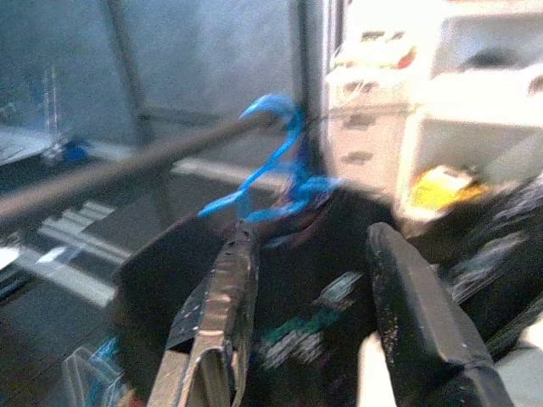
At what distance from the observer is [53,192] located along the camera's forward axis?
0.737 feet

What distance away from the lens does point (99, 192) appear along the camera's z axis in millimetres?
254

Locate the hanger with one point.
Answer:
[280, 170]

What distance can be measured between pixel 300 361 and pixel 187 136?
1.103 feet

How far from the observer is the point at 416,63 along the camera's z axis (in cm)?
121.8

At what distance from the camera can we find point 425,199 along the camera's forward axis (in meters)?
1.332

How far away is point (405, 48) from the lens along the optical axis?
118.8 cm

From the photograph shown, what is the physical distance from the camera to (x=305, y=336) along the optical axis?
1.513 ft

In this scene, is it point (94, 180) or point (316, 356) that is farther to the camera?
point (316, 356)

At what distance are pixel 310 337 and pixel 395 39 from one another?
1172 mm

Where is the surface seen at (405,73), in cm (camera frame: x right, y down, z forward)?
(45.1, -44.6, 116.6)

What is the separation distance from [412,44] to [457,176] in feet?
1.734

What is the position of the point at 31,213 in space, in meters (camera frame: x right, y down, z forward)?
(-0.151, 0.006, 0.212)

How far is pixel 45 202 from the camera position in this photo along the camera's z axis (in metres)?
0.220

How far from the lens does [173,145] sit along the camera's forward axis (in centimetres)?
31.6

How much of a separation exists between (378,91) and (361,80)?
72 millimetres
